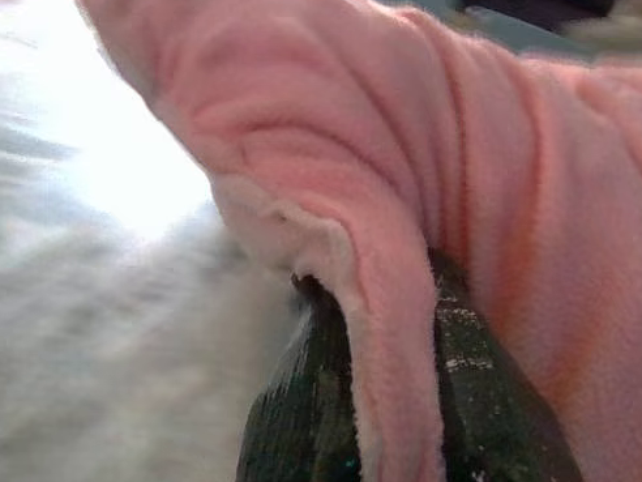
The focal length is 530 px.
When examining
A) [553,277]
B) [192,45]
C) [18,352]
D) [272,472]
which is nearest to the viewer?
[272,472]

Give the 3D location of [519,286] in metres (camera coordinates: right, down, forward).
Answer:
(0.034, 0.008, 0.090)

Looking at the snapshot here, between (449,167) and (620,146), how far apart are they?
4.0cm

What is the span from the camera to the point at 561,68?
0.423 feet

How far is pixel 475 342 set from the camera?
2.48 inches

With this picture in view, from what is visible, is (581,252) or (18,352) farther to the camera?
(18,352)

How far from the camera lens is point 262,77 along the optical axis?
0.324 ft

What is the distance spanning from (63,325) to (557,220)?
1033mm

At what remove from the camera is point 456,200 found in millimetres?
97

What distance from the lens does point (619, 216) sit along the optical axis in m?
0.096

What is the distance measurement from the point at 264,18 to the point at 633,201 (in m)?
0.081

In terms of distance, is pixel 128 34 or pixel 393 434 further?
pixel 128 34

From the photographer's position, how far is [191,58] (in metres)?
0.111

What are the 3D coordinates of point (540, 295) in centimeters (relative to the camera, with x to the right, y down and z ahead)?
(3.7, 0.9, 8.8)

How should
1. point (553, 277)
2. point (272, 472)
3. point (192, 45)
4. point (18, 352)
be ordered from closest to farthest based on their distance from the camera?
point (272, 472)
point (553, 277)
point (192, 45)
point (18, 352)

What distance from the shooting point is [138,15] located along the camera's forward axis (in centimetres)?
12.2

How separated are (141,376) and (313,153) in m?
0.946

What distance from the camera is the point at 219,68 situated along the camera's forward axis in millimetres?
105

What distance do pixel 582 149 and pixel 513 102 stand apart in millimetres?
17

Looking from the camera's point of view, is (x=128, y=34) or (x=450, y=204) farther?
(x=128, y=34)

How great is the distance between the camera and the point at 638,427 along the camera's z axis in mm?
78

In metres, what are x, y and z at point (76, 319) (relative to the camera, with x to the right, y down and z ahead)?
(-0.449, 0.144, 0.994)

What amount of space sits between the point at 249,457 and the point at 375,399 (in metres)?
0.016
